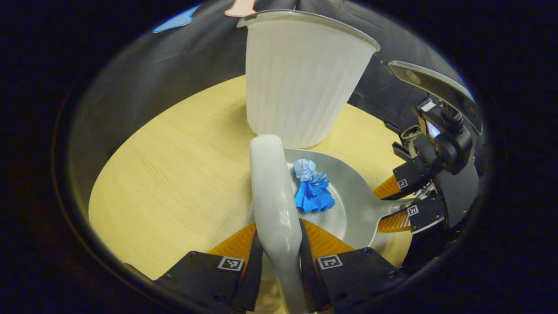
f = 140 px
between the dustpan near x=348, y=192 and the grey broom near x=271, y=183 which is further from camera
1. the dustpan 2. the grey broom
1.
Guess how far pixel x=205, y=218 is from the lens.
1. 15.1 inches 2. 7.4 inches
2.
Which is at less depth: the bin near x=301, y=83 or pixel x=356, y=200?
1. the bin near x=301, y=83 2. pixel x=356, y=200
1.
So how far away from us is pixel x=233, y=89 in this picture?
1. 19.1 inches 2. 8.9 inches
1.
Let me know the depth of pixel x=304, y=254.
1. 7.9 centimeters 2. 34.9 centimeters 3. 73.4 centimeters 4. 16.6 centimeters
1.
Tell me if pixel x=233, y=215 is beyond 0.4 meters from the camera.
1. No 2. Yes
1.
